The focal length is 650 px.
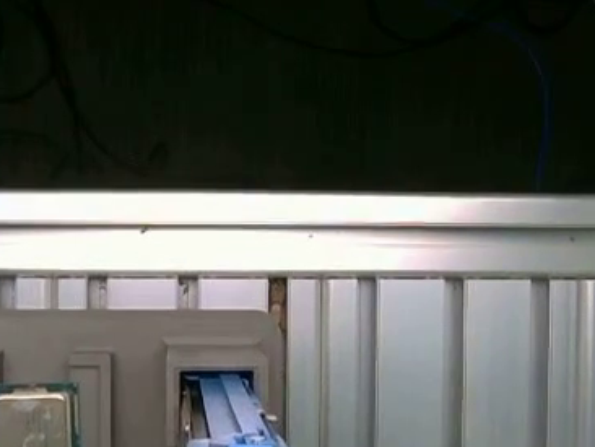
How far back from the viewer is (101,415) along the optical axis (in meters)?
0.253

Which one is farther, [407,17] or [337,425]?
[407,17]

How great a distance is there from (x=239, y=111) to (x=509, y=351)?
34.63 inches

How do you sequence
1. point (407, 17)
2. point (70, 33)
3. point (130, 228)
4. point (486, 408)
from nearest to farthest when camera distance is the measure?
point (130, 228) → point (486, 408) → point (70, 33) → point (407, 17)

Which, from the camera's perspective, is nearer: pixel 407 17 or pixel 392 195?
pixel 392 195

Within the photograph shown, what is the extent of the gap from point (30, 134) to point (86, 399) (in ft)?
3.028

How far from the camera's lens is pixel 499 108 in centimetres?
119.6

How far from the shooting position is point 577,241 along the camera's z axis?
30.8 cm

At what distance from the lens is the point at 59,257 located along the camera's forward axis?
0.270m

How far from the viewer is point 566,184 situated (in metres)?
1.211

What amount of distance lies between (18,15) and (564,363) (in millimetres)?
1060

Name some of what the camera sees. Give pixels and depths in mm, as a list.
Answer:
- ribbed metal worktop (509, 403): 300 mm
- grey tray (121, 330): 265 mm

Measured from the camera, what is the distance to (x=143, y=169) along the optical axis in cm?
109.1

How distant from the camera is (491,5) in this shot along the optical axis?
1.200 meters

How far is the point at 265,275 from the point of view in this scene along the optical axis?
0.285 meters

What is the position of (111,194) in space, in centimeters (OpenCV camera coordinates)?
(-8.1, -1.3, 27.5)

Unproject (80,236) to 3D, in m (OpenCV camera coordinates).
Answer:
(-0.095, 0.005, 0.273)
